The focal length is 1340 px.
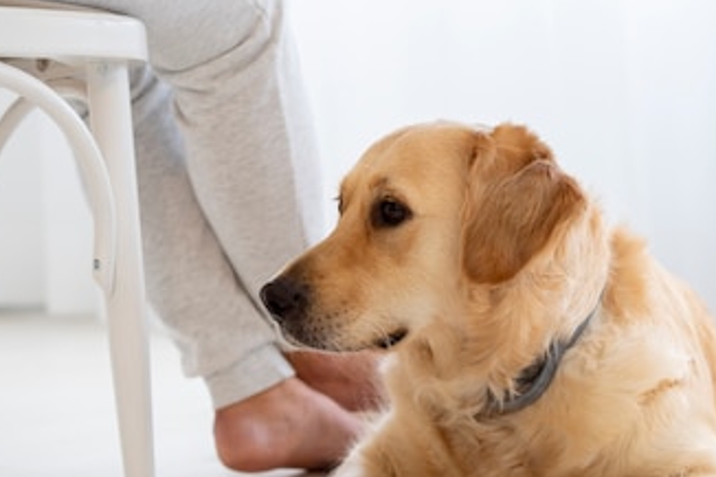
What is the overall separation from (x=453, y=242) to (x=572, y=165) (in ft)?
4.54

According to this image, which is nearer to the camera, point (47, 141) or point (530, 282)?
point (530, 282)

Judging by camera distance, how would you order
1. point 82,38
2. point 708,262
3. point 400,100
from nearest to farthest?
point 82,38 < point 708,262 < point 400,100

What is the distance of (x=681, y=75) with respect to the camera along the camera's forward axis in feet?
8.54

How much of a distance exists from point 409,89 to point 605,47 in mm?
530

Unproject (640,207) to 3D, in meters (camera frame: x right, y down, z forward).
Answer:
(0.56, -0.06, 2.65)

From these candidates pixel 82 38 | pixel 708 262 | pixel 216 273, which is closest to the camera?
pixel 82 38

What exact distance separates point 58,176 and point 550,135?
7.49ft

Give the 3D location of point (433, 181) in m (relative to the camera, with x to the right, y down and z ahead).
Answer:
(0.08, -0.06, 1.43)

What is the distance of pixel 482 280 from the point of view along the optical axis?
1.38m

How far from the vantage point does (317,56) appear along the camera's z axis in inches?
130

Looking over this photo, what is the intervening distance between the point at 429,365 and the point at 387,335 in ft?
0.25

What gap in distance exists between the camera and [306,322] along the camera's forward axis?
54.3 inches

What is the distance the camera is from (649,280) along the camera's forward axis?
4.91ft

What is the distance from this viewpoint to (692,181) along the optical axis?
260cm

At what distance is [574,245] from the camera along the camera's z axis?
139 centimetres

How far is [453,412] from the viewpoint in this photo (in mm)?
1447

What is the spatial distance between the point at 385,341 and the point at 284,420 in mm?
358

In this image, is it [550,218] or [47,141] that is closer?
[550,218]

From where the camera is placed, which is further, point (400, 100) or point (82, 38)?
point (400, 100)

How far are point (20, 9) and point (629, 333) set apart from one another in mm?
699

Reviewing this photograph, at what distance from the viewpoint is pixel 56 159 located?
460 cm

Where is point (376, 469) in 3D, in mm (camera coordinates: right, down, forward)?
(21, 261, 1506)
